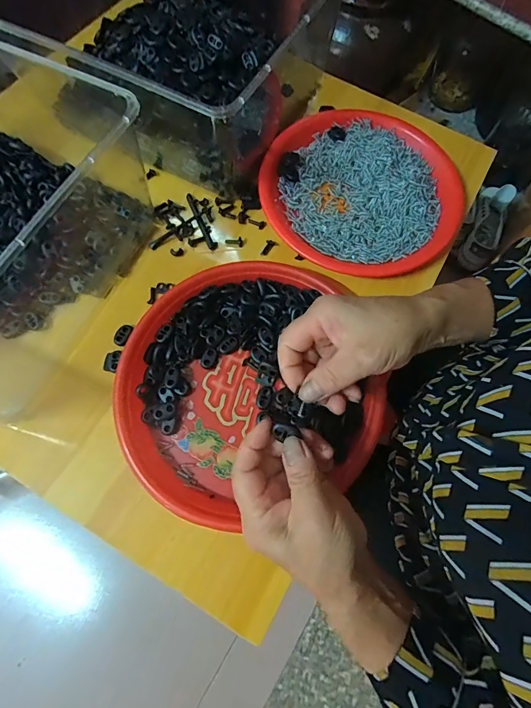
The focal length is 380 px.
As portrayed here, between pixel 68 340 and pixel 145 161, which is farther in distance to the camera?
pixel 145 161

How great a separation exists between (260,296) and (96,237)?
183mm

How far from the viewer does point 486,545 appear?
221mm

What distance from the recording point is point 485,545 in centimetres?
22.2

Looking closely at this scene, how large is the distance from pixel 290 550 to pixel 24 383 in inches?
11.41

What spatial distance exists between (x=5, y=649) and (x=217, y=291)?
94.1cm

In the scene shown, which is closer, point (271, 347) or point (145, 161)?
point (271, 347)

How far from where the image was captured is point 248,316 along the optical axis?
0.38 m

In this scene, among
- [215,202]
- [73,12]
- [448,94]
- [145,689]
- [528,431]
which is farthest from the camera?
[448,94]

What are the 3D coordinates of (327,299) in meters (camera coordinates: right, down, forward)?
(0.046, -0.042, 0.265)

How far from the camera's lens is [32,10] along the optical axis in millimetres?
754

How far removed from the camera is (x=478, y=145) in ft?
1.48

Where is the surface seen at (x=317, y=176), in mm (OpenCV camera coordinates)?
(64, -215, 425)

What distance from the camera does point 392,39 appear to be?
897mm

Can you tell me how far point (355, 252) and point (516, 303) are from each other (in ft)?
0.54

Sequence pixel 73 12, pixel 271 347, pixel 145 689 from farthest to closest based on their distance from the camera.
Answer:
1. pixel 145 689
2. pixel 73 12
3. pixel 271 347

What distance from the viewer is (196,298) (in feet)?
1.24

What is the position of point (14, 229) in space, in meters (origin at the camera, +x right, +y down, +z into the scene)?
(-0.254, -0.132, 0.404)

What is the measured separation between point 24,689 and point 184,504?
827 mm

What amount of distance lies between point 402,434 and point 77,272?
0.37 m

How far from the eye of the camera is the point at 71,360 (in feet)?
1.28

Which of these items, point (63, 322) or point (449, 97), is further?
point (449, 97)

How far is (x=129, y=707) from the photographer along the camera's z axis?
90.6 centimetres
